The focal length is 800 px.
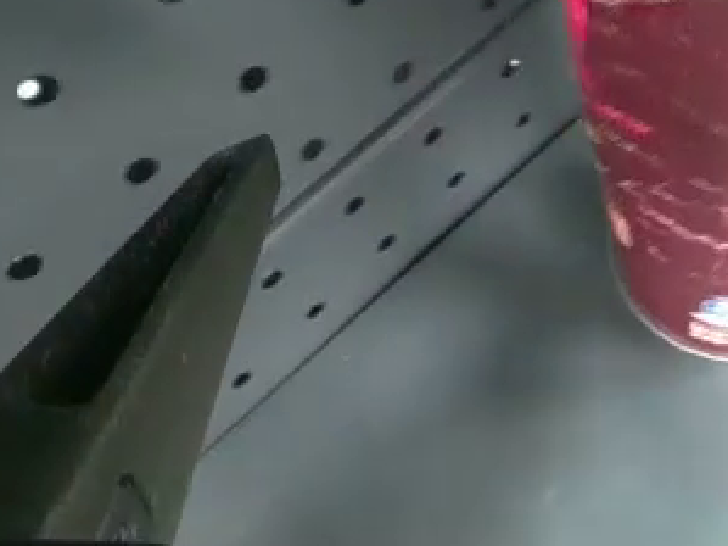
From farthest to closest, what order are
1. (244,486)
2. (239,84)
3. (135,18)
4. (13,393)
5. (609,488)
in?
(244,486) > (609,488) > (239,84) > (135,18) > (13,393)

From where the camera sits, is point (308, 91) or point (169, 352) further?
point (308, 91)

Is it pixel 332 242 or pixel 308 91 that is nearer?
pixel 308 91

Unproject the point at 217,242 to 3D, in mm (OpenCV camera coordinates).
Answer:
(-18, -4, 109)

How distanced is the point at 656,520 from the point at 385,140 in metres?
0.111

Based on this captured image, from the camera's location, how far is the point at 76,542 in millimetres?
74

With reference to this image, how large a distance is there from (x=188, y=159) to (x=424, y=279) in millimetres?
84

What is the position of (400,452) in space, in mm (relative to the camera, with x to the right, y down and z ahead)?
(11, 46, 214)

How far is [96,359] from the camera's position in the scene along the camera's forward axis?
93 mm

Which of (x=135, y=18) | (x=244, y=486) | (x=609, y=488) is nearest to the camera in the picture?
(x=135, y=18)

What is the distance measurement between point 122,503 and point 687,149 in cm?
8.6

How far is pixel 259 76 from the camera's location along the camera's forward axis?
162 millimetres

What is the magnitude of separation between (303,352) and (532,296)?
6.4 centimetres

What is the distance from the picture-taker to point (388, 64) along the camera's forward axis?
17.6 centimetres

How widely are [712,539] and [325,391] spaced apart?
0.106 m

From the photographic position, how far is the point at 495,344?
0.215 m

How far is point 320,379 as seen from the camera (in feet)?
0.750

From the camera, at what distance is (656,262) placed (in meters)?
0.155

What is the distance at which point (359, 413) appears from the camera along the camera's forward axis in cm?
22.1

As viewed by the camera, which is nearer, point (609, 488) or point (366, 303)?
point (609, 488)

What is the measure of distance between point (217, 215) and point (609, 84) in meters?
0.057

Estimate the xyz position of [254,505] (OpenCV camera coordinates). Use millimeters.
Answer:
(-27, 60, 222)

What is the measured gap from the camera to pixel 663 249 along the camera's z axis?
0.147 m
